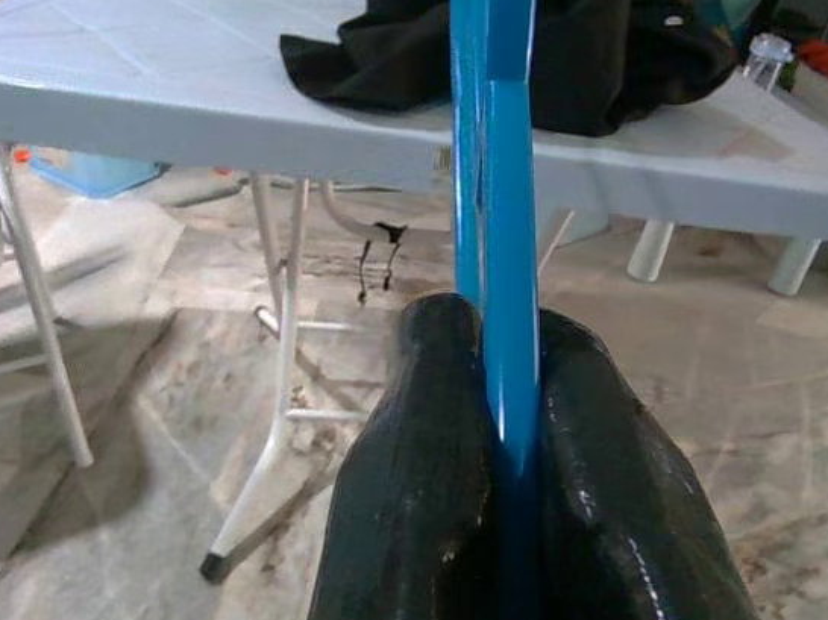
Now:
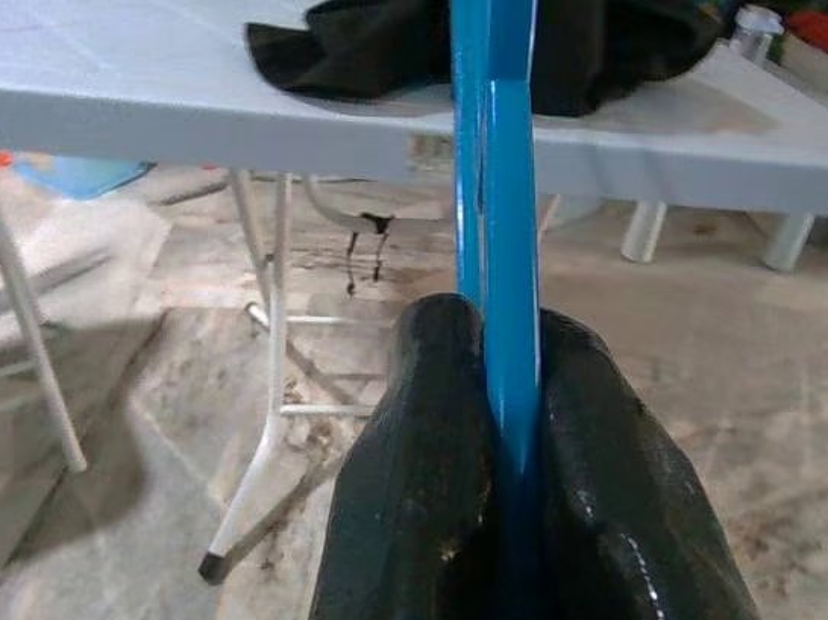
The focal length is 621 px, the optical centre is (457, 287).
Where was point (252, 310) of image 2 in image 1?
[261, 313]
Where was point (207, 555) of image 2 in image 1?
[208, 555]
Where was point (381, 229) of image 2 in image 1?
[394, 239]
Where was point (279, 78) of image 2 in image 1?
[311, 88]
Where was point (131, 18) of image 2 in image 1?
[167, 26]
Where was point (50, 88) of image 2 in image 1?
[94, 91]
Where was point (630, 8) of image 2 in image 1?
[651, 34]
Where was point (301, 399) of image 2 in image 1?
[306, 404]
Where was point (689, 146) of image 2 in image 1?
[703, 168]
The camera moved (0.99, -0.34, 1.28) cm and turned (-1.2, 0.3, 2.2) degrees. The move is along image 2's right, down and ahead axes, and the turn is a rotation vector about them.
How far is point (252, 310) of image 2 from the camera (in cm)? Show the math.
Same point in image 1: (261, 313)
Lens distortion: small
Corrected for the turn = (261, 313) rotated by (1.2, -0.3, -2.2) degrees = (258, 308)
Parallax in x = 258 - 252 = 6 px, too small to triangulate
Depth ≈ 128.6 cm
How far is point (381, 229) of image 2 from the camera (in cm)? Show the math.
Same point in image 1: (394, 239)
Lens distortion: small
Corrected for the turn = (394, 239) rotated by (1.2, -0.3, -2.2) degrees = (389, 228)
Parallax in x = 389 - 381 = 8 px, too small to triangulate
Depth ≈ 90.7 cm
